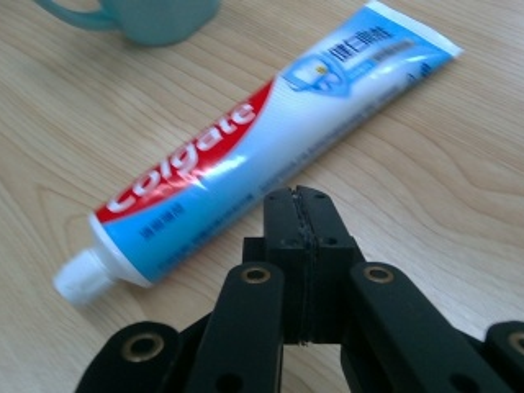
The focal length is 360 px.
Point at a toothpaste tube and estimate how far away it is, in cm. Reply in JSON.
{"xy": [382, 51], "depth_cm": 17.3}
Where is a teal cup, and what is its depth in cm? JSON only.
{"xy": [156, 22], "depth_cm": 20.7}
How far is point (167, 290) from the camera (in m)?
0.154
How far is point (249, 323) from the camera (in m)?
0.057
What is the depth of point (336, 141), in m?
0.176
